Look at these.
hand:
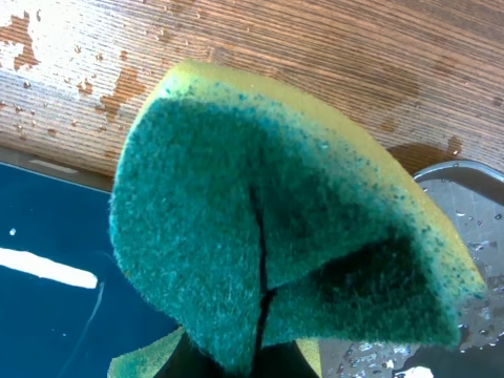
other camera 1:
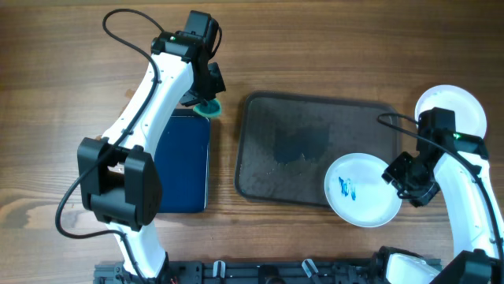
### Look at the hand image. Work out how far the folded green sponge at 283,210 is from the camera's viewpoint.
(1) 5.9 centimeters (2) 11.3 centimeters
1

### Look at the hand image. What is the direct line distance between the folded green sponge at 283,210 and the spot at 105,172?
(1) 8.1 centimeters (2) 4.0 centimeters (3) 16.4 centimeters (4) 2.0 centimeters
3

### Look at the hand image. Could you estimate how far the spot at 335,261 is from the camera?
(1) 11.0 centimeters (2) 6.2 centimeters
2

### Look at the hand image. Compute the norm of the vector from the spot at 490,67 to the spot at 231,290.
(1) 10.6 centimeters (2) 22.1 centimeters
2

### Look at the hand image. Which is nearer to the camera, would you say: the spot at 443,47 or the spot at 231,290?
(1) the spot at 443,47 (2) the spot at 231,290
2

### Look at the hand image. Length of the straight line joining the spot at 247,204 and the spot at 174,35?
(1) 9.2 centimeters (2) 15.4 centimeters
2

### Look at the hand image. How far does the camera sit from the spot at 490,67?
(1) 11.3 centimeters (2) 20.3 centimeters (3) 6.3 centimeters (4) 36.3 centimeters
2

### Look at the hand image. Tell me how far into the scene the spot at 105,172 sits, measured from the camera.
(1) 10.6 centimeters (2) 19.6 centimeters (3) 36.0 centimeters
2

